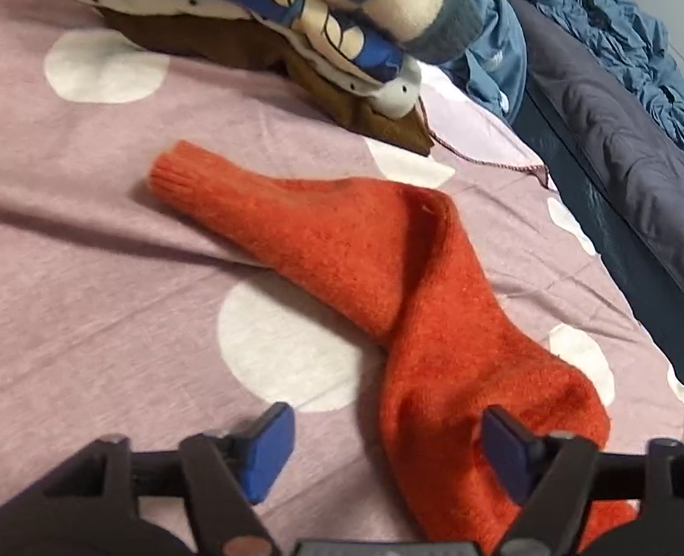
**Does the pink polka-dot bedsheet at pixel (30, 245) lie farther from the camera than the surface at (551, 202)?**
No

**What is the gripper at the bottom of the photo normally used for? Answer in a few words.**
Grasping and picking up objects

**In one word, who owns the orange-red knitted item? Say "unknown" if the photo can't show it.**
Unknown

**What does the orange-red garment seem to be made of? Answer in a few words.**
Knitted wool or similar yarn

